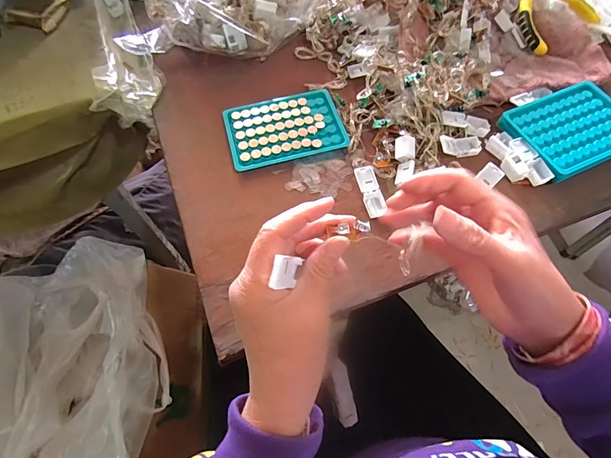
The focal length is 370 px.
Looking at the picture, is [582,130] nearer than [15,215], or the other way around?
[582,130]

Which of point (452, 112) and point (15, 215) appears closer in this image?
point (452, 112)

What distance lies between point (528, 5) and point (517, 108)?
16.8cm

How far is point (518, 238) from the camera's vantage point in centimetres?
23.2

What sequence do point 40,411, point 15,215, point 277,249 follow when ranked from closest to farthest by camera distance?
point 277,249, point 40,411, point 15,215

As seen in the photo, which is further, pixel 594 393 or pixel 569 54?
pixel 569 54

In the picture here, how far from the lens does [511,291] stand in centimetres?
23.0

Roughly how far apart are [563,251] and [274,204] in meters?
1.122

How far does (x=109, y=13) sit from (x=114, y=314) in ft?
1.443

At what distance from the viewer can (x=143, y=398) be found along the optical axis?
1.559 feet

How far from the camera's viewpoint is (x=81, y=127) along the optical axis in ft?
1.397

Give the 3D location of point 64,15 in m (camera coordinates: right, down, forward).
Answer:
(-0.320, -0.284, 0.485)

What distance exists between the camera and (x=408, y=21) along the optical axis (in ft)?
1.487

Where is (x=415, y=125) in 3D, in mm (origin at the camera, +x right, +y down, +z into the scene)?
(122, -115, 409)

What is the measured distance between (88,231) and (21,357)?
0.375 metres

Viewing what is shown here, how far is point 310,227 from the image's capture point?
23.3 centimetres

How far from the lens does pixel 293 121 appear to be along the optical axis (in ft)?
1.400

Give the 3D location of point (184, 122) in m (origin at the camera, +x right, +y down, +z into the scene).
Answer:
(-0.147, -0.130, 0.446)

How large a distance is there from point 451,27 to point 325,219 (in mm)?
364

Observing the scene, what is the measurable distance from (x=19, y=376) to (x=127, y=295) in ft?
0.551

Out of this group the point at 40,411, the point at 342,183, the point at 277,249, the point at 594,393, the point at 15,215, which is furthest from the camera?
the point at 15,215

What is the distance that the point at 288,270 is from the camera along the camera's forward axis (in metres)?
0.221

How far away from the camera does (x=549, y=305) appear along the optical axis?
8.79 inches
